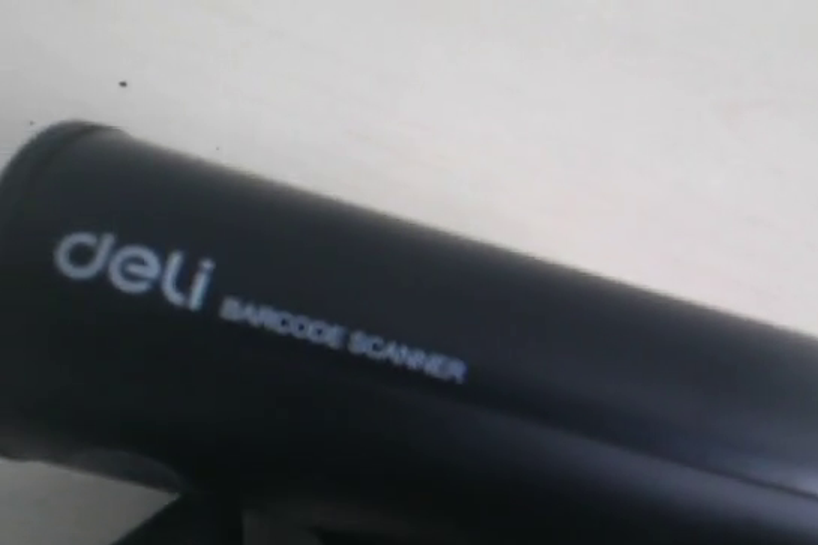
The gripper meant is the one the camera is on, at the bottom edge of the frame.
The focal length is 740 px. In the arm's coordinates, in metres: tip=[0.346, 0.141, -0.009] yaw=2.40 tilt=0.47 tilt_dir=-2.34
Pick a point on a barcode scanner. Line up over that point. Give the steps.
Barcode scanner: pixel (556, 436)
Going straight down, the gripper lands at: (475, 527)
Offset right in the picture ≈ 0.006 m
Offset up in the picture ≈ 0.017 m
Picture right, in the arm's axes = (cos(yaw), sin(yaw)) = (cos(2.40), sin(2.40)) = (-0.737, 0.675)
Picture up, in the arm's axes = (-sin(yaw), cos(yaw)) = (-0.675, -0.737)
Move = offset right × picture right + offset up × picture up = 0.006 × (-0.737, 0.675) + 0.017 × (-0.675, -0.737) = (-0.016, -0.008) m
Goal = tip + move = (0.346, 0.141) + (-0.016, -0.008) = (0.330, 0.133) m
Length of the move = √((-0.016)² + (-0.008)²) = 0.018 m
Lined up already (within 0.02 m)? 0.018 < 0.02, so yes
